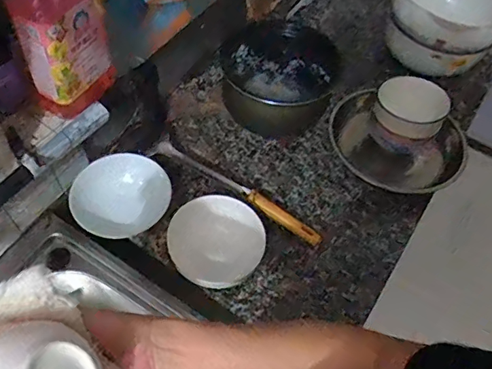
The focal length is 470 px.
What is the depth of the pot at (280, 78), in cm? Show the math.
Edge pixels: (220, 68), (342, 68)
Real span ≈ 22.6 cm
Span in pixels = 342 − 220 = 122 px
Distance from the camera = focal length × real span / span in pixels = 470 × 22.6 / 122 = 87.1 cm
